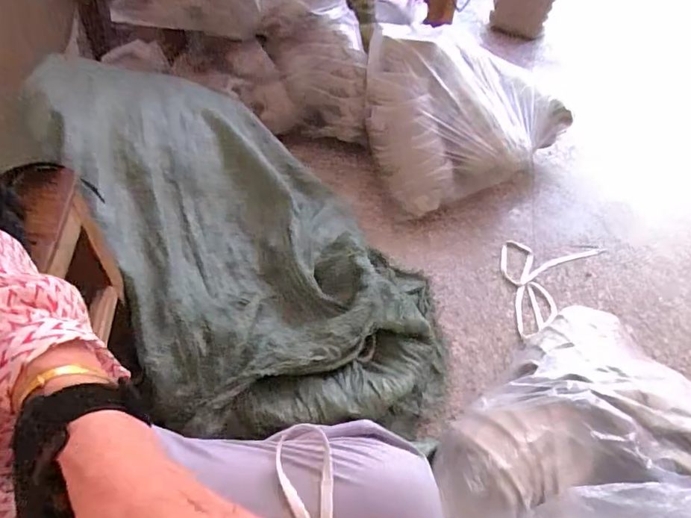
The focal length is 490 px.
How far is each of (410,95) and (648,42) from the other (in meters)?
1.15

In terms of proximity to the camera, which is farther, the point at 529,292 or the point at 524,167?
the point at 524,167

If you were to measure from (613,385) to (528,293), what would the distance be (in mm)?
338

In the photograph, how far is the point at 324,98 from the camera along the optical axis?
1099 millimetres

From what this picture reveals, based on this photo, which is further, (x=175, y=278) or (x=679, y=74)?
(x=679, y=74)

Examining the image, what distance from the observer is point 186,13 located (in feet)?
3.04

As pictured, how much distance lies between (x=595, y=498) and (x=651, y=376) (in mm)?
244

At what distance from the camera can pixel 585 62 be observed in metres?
1.64

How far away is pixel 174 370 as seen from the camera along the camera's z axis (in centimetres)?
72.0

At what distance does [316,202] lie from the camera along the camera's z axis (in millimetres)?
1009

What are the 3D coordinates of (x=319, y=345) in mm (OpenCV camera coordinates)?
(-42, 140, 790)

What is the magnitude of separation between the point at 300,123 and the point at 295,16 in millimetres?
223

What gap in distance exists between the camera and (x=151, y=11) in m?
0.90

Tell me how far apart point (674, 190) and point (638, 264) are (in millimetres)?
706

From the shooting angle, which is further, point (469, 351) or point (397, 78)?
point (397, 78)

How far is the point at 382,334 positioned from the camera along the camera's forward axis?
85.4cm

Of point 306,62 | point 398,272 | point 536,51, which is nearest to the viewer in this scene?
point 398,272

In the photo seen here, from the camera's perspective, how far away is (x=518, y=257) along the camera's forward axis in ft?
3.48

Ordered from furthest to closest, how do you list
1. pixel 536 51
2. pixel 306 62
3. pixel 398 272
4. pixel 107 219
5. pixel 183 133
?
pixel 536 51, pixel 306 62, pixel 398 272, pixel 183 133, pixel 107 219

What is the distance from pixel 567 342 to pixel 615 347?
71 millimetres

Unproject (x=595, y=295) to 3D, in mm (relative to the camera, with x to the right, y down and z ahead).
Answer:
(518, 75, 1013)

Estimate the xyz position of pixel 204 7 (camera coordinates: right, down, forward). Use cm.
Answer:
(-26.9, -47.8, 93.0)

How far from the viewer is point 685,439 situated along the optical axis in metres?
0.65
